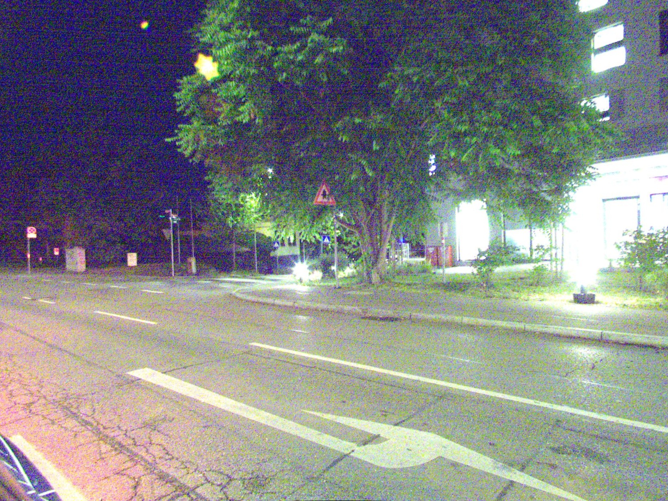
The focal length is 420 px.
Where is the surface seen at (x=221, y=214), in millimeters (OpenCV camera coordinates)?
(-8522, -2639, 31695)

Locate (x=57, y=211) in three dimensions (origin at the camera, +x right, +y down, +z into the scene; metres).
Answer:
(-20.64, -2.81, 31.65)

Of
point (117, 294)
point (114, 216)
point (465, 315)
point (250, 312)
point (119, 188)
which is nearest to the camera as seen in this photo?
point (465, 315)

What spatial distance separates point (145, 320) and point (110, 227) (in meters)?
23.6

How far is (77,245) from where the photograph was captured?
29208mm

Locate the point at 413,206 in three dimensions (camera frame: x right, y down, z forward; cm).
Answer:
(210, -112, 1086)

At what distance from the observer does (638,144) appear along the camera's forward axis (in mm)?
17290

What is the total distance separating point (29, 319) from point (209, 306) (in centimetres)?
386

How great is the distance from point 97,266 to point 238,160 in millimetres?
25087

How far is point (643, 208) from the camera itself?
17.3 meters

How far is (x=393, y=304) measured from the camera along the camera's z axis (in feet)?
30.5

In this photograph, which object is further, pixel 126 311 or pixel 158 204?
pixel 158 204

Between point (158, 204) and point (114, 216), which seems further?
point (158, 204)

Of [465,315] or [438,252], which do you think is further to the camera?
[438,252]

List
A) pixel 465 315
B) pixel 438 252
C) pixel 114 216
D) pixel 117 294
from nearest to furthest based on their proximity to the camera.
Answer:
pixel 465 315, pixel 117 294, pixel 438 252, pixel 114 216

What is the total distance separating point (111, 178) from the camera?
98.5ft

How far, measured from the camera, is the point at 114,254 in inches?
1205

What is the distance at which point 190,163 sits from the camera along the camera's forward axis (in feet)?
37.5

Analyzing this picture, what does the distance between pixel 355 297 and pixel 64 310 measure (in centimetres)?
736

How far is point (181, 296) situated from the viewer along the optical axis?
14.1 metres

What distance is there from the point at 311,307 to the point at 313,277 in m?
8.82

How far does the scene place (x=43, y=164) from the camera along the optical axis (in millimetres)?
39187

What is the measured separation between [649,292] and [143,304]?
12.7m
